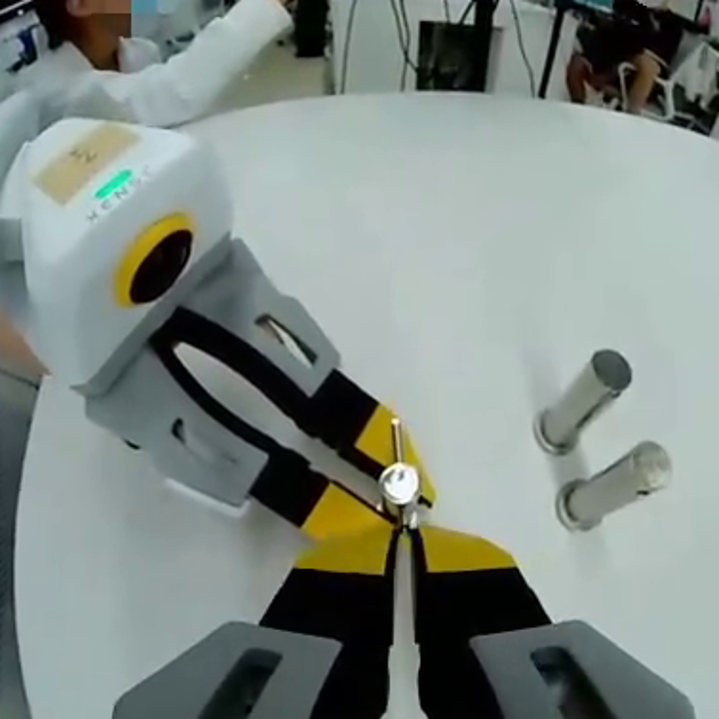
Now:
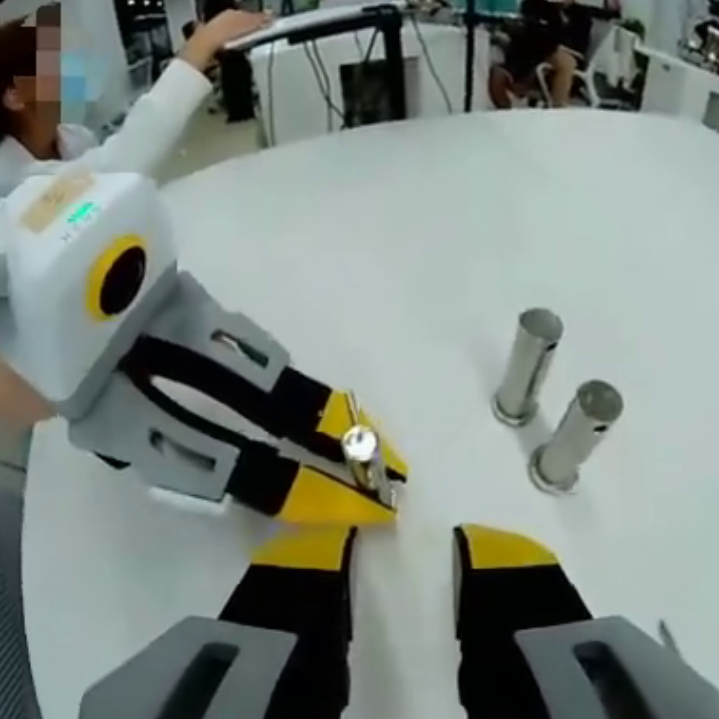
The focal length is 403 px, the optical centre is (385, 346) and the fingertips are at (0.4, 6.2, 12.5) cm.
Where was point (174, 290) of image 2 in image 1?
[224, 259]
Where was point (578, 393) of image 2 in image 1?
[632, 451]
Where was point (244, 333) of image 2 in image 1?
[294, 323]
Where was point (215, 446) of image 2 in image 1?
[243, 447]
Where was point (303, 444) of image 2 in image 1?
[336, 449]
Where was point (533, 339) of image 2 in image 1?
[600, 385]
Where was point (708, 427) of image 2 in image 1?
out of view
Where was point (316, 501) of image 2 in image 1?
[341, 519]
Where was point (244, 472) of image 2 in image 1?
[270, 479]
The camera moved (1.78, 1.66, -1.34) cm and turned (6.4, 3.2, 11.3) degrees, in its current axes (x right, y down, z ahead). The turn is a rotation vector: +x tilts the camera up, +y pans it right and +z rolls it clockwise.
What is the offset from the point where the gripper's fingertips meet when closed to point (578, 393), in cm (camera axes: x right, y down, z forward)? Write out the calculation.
In image 1: (632, 451)
Lens distortion: too large to triangulate
Depth ~ 13.6 cm
Right of the camera ~ 7.1 cm
Down from the camera ~ 1.7 cm
Offset = (right, down, depth) - fingertips = (7.1, 1.7, 13.6) - (0.4, 6.2, 12.5) = (6.7, -4.5, 1.1) cm
Between the fingers? no
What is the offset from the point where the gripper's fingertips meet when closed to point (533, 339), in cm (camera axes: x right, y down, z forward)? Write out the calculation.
In image 1: (600, 385)
Lens distortion: too large to triangulate
Depth ~ 15.5 cm
Right of the camera ~ 6.0 cm
Down from the camera ~ -0.3 cm
Offset = (right, down, depth) - fingertips = (6.0, -0.3, 15.5) - (0.4, 6.2, 12.5) = (5.6, -6.5, 3.0) cm
Between the fingers? no
